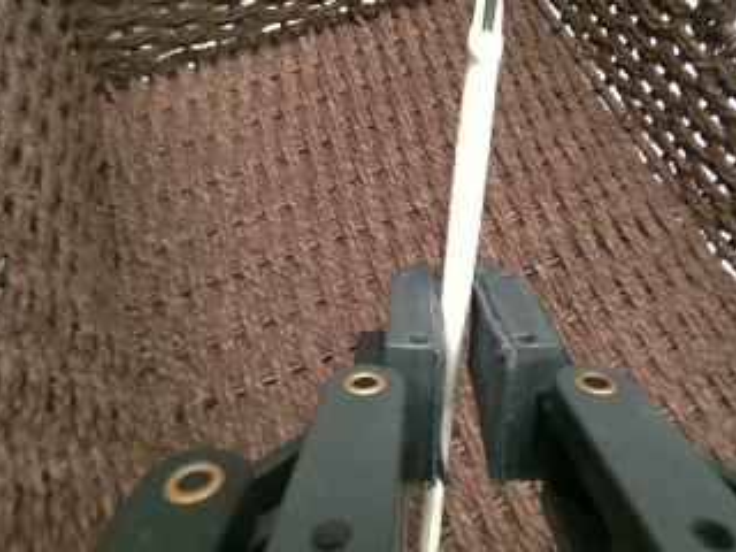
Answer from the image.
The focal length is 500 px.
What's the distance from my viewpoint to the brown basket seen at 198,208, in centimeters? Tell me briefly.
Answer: Close to 23 centimeters.
